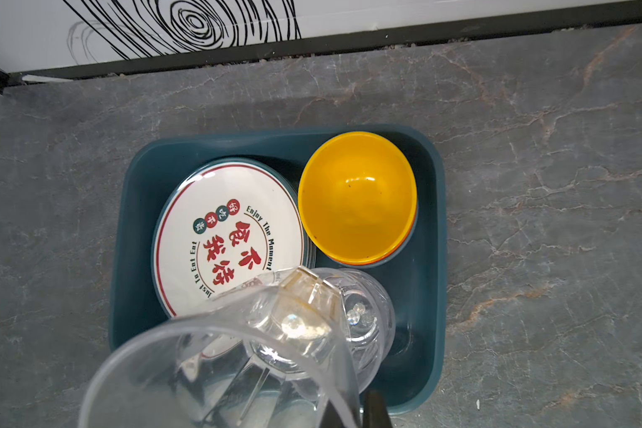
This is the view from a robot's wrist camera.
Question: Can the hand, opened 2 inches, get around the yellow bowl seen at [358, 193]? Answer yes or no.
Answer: No

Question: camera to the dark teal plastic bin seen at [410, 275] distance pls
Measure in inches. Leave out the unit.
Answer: 12.3

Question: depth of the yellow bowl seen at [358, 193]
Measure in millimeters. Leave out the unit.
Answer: 289

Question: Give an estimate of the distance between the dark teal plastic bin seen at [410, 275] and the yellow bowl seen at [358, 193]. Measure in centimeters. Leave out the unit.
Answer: 10.3

